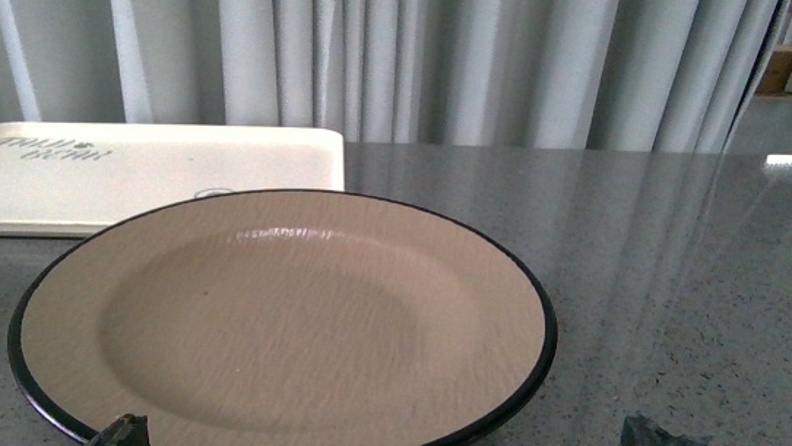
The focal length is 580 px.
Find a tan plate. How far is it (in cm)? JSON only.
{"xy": [297, 335], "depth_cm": 27.2}
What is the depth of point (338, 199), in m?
0.337
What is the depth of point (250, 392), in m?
0.237
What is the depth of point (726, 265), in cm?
39.2
